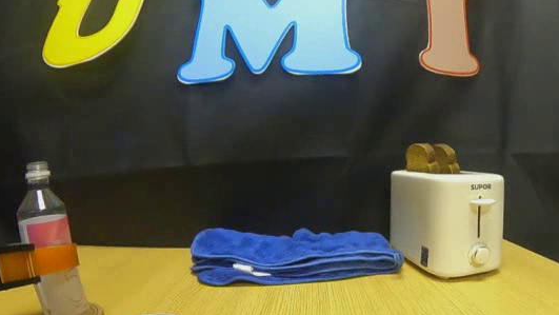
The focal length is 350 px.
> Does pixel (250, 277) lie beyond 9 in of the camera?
yes
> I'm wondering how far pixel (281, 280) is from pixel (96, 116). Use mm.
587 mm
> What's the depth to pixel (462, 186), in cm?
40.0 cm
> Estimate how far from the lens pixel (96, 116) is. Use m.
0.696 m
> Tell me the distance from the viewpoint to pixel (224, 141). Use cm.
68.1 cm
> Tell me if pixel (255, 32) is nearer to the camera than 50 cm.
no
